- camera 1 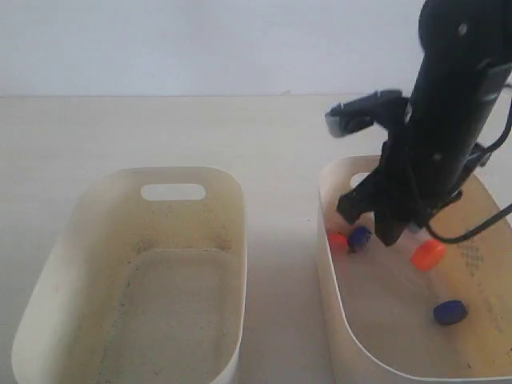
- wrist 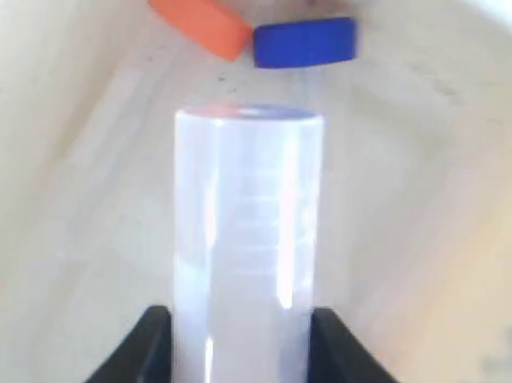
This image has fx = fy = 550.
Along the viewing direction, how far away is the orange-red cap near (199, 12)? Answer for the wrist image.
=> 16.7cm.
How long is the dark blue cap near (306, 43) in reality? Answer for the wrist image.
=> 3.4cm.
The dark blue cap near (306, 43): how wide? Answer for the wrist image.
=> 1.4cm.
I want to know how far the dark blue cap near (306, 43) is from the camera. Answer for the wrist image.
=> 17.2cm.
